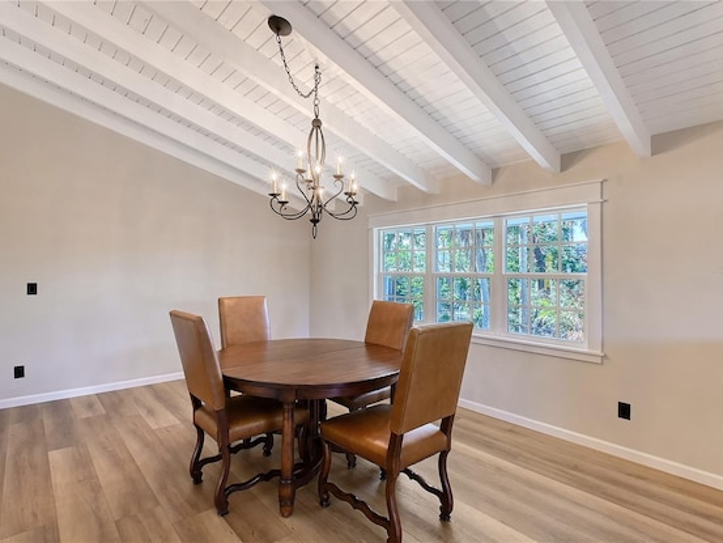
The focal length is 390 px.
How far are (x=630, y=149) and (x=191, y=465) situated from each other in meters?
3.45

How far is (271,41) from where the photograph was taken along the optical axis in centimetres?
249

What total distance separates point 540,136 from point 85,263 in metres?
4.23

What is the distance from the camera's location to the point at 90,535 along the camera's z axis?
1.80 m

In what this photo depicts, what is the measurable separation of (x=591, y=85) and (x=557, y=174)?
81 centimetres

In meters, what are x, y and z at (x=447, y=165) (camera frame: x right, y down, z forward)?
(0.78, -0.97, 3.62)

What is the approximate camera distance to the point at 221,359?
2.40 metres

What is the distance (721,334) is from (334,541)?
247cm

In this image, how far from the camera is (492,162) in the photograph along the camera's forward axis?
3.39 metres

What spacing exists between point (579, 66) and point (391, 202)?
2.31 m

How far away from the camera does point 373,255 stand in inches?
178

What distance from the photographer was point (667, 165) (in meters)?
2.58

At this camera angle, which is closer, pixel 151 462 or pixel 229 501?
pixel 229 501

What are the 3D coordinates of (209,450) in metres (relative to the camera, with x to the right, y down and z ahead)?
(-1.07, 1.26, 2.73)

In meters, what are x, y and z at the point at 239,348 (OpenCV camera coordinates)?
(-0.85, 0.54, 2.71)

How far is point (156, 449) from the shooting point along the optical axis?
2.68 meters

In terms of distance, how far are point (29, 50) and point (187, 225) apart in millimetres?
1976

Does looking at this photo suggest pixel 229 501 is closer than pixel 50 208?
Yes

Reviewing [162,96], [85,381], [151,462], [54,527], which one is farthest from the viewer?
[85,381]

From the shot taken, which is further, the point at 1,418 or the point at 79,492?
the point at 1,418

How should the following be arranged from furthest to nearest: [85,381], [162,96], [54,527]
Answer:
[85,381]
[162,96]
[54,527]

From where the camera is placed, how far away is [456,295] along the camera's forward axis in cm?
380

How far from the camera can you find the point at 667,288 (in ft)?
8.43
